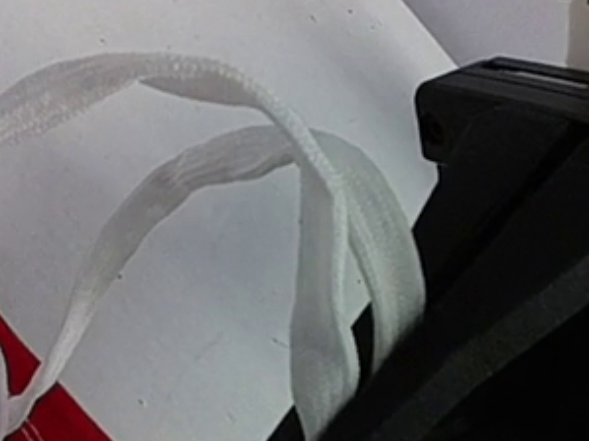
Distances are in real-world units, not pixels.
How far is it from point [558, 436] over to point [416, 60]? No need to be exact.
19 inches

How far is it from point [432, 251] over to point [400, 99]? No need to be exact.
16 inches

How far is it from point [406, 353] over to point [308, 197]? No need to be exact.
1 inch

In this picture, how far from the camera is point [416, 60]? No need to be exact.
22 inches

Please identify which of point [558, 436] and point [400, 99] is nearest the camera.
point [558, 436]

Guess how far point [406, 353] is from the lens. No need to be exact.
4 inches

